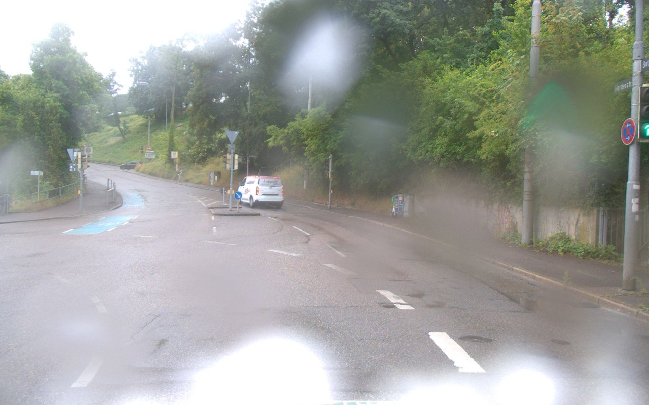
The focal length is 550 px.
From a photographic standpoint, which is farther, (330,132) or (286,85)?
(286,85)

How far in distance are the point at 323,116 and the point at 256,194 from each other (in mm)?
6384

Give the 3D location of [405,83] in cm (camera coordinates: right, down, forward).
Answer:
(356, -522, 2587)

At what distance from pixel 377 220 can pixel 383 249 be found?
10204 mm

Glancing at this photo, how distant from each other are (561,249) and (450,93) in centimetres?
769

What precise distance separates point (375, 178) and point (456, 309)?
25583 millimetres

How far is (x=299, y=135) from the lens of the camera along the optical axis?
41.3 meters

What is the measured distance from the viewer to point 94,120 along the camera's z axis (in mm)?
37728

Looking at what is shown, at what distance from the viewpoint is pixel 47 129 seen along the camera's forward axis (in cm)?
3362

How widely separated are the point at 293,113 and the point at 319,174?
15.7m

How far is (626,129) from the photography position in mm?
9215

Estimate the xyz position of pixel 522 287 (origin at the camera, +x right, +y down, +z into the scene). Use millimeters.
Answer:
(3467, 1516, 9820)

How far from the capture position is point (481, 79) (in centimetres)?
2067

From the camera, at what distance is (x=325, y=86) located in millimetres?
33939

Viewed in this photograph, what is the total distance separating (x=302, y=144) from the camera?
41.5 metres

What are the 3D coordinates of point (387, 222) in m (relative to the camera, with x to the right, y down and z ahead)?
(2.56, 0.97, 24.13)

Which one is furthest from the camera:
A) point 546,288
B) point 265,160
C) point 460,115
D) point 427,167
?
point 265,160

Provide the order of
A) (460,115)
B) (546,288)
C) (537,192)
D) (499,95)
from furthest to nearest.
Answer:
(460,115)
(499,95)
(537,192)
(546,288)

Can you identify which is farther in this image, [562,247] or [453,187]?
[453,187]

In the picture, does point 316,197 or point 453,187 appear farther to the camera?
point 316,197

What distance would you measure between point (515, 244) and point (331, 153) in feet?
71.9

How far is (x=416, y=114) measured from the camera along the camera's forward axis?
80.0 feet

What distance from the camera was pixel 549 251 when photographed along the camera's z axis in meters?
14.4
